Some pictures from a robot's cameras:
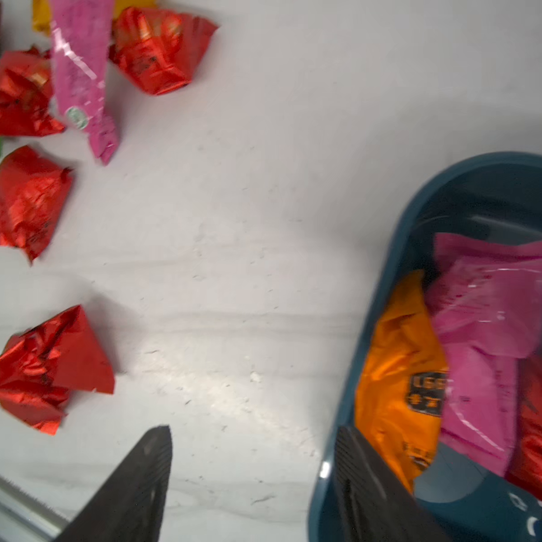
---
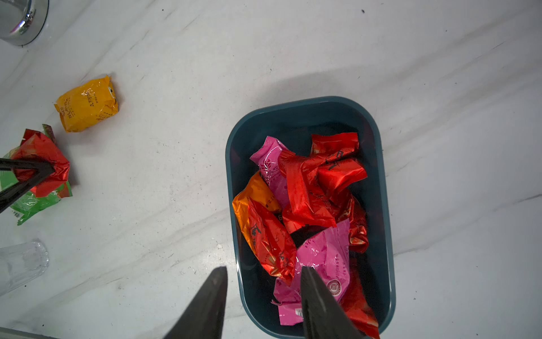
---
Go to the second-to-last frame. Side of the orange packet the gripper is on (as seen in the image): left
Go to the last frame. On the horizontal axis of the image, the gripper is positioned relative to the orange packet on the right.
